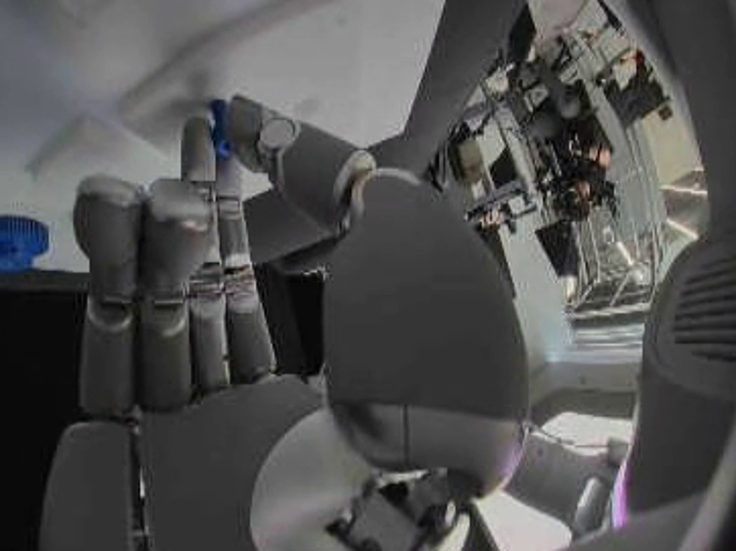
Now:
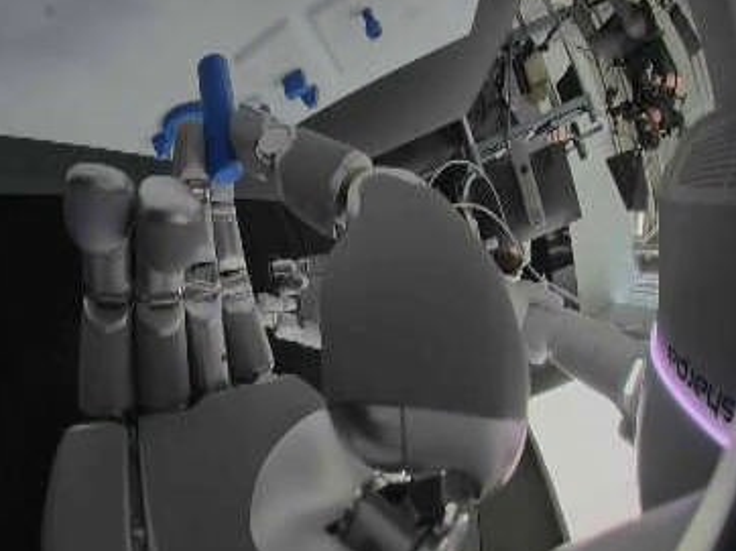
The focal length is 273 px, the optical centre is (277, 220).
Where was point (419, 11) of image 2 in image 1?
[325, 103]
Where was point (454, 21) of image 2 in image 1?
[382, 117]
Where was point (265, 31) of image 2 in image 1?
[56, 138]
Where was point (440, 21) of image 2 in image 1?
[360, 117]
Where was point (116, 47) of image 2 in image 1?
out of view
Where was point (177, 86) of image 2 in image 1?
out of view
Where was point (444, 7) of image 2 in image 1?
[366, 97]
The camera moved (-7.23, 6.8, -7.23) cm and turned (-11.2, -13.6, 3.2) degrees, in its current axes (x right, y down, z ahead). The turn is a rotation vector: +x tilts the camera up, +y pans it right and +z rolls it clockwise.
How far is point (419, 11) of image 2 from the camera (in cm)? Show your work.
In image 1: (325, 103)
Lens distortion: too large to triangulate
Estimated depth ≈ 20.5 cm
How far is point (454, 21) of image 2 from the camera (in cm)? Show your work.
In image 1: (382, 117)
Lens distortion: too large to triangulate
Estimated depth ≈ 22.9 cm
